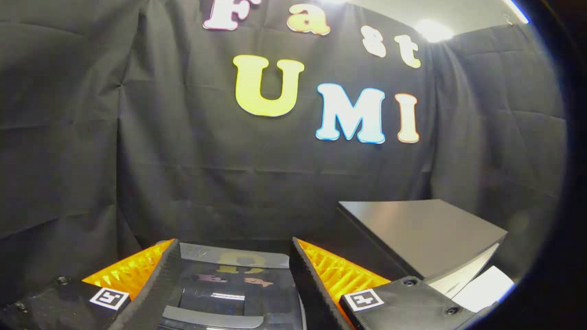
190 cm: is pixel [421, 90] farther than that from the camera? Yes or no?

no

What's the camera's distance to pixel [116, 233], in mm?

652

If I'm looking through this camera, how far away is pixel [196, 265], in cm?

46.2

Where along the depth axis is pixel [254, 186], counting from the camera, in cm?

98.1

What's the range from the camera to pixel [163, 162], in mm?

786

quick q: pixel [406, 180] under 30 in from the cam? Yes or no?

no

